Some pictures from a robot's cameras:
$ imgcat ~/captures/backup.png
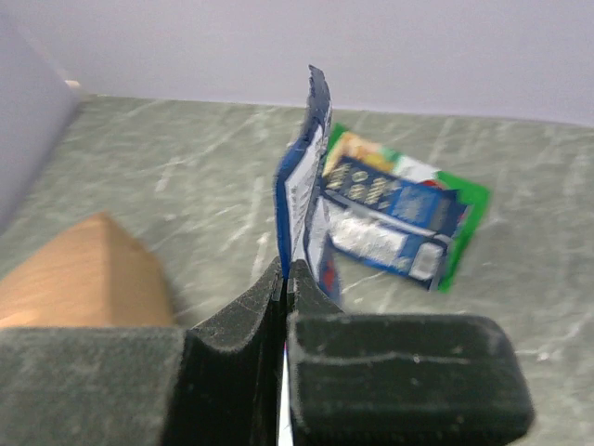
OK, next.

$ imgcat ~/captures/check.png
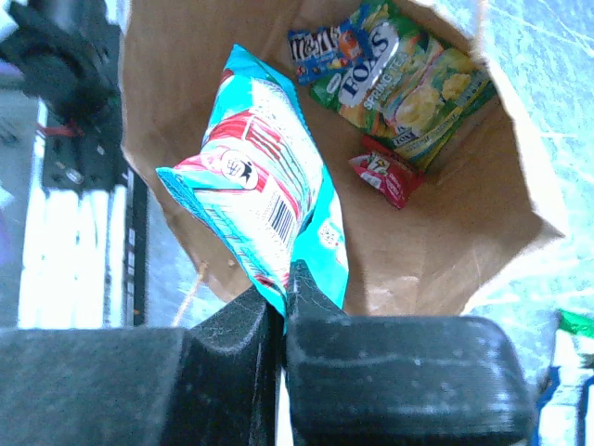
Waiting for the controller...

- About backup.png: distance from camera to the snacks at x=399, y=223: 533 mm.
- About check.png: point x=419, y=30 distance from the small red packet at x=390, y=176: 157 mm.
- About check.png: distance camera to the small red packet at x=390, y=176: 436 mm.
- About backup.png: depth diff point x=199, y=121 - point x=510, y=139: 124 mm.
